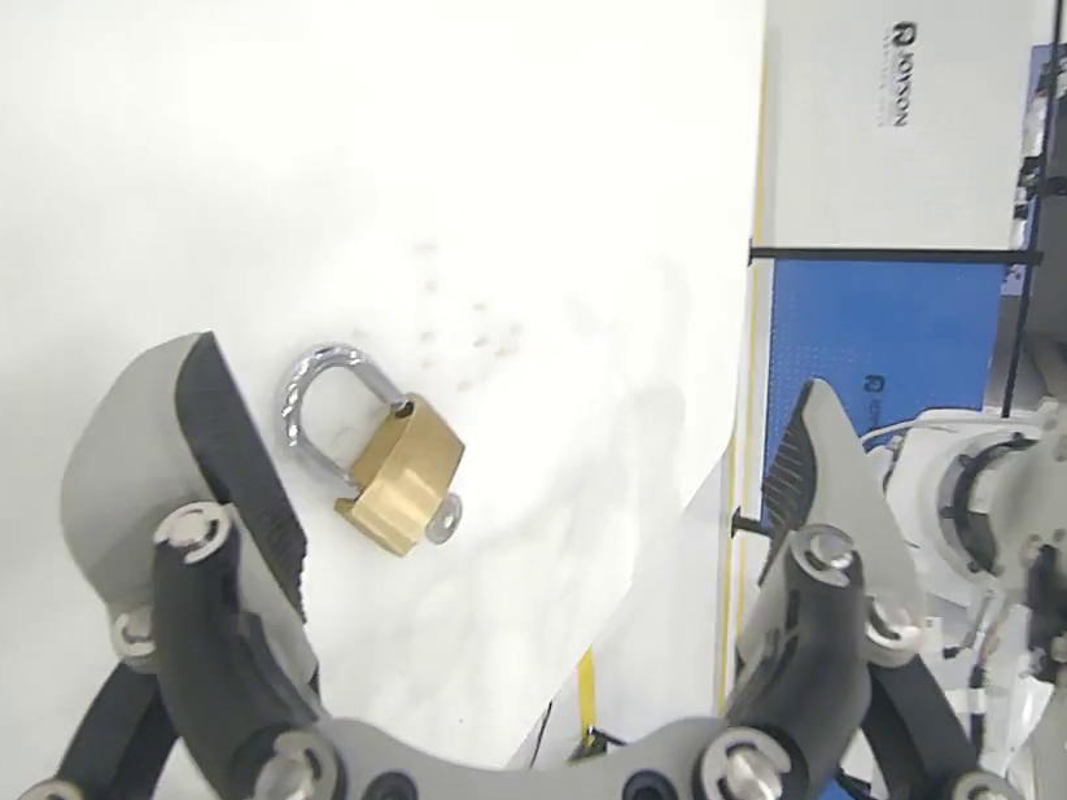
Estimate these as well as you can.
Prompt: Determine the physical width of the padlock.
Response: Around 3.8 centimetres.

